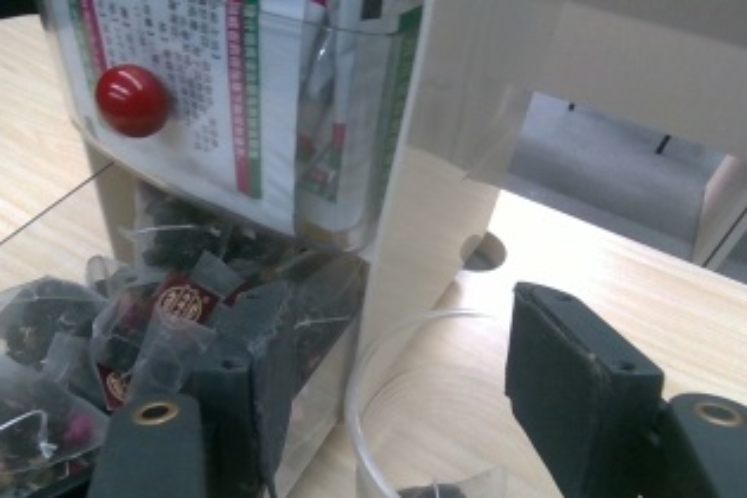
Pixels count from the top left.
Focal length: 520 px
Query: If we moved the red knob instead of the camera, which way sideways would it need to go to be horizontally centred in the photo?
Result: Right
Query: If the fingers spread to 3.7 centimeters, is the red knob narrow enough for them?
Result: Yes
